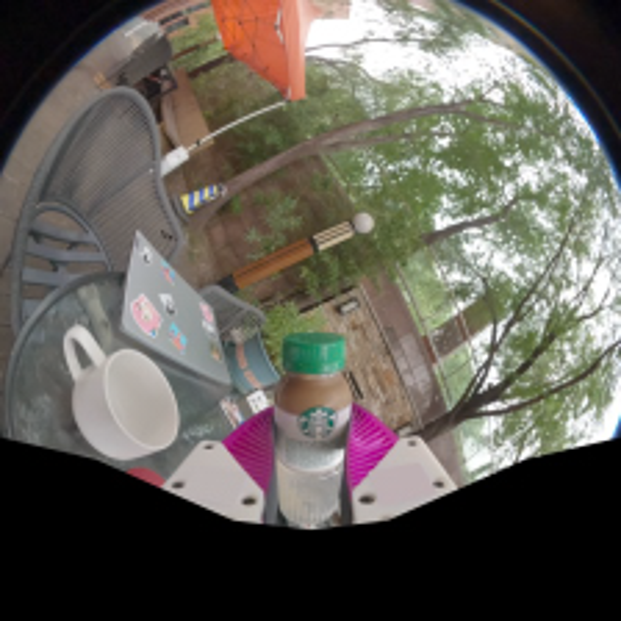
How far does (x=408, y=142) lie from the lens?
8.928 ft

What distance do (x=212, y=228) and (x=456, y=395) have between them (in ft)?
14.987

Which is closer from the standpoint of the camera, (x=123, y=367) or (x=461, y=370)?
(x=123, y=367)

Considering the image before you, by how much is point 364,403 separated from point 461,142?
175.28 inches

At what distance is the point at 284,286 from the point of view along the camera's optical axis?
2899 millimetres

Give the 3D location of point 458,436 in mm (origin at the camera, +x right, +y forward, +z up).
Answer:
(2612, 3221, -2246)

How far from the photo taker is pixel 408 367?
330.6cm

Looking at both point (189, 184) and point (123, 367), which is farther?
point (189, 184)

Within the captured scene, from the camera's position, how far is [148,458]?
20.0 cm

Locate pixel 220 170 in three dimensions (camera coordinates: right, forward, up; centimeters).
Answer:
(-131.1, 293.0, 201.6)

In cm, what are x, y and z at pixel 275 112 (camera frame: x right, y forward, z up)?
(-53.3, 275.2, 301.7)

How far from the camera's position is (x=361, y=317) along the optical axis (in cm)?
323.6

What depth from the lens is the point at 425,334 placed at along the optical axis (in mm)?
3238

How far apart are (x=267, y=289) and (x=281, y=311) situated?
2331 millimetres

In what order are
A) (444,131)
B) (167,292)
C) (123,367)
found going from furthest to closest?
(444,131) → (167,292) → (123,367)

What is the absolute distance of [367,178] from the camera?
286.3 centimetres

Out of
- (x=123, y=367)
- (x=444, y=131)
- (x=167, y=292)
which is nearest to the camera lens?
(x=123, y=367)

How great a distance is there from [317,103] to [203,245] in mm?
2793

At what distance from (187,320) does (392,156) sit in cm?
349.5

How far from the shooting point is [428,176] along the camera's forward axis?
279.1 cm

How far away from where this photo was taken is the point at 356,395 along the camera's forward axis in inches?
130.69

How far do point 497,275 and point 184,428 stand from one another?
419.6 centimetres
